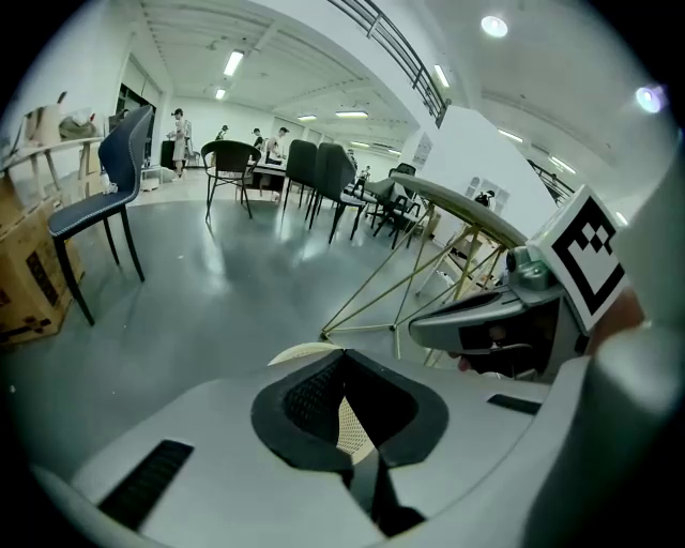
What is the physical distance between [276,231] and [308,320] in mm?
997

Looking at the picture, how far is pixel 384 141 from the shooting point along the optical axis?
4405 millimetres

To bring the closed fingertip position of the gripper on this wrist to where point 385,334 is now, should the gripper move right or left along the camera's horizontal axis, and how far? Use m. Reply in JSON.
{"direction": "right", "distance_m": 0.233}

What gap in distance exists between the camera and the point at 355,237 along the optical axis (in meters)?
1.956

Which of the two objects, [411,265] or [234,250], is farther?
[411,265]

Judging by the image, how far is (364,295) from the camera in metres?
1.074

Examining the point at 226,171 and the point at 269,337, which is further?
the point at 226,171

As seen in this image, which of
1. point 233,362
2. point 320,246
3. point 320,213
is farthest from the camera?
point 320,213

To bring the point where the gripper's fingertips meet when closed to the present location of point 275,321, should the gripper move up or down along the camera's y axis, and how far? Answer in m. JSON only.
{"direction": "down", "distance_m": 0.184}

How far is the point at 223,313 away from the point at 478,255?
4767 mm

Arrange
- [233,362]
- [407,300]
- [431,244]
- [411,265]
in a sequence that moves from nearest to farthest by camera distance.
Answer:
1. [233,362]
2. [407,300]
3. [411,265]
4. [431,244]

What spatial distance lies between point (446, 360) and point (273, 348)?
953 mm

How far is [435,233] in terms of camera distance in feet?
13.036

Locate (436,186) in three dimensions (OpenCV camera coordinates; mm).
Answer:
(159, -142, 235)

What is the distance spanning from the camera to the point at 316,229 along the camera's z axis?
1.757 metres

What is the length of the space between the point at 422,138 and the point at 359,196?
3.647 metres

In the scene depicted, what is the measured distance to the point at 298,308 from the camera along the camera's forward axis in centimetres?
80.8

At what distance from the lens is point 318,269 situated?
1.153 m

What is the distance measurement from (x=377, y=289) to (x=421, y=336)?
3.469ft

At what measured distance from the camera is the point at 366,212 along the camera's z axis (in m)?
3.297

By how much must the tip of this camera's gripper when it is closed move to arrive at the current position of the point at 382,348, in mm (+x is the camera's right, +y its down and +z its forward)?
(197, 344, 656)

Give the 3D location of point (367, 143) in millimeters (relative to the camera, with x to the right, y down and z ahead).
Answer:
(862, -4311, 4686)

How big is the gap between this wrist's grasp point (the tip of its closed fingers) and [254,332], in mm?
673

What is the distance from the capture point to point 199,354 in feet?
1.480

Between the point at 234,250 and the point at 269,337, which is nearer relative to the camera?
the point at 269,337

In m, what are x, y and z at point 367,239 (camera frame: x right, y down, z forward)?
(0.324, -0.399, 2.041)

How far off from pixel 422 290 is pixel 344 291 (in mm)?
816
